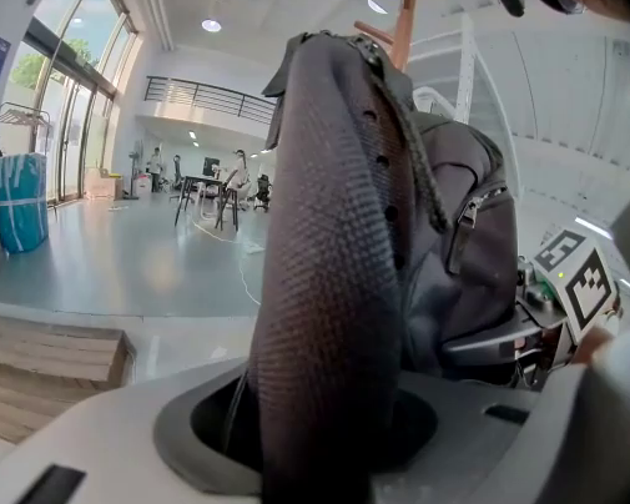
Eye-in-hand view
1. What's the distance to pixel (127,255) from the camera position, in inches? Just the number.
47.8
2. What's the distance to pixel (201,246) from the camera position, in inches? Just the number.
73.2
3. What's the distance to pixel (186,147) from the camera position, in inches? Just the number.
148.5
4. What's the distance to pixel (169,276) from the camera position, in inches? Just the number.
46.4
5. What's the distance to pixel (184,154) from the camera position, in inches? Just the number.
148.1
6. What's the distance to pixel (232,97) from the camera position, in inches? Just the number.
164.4
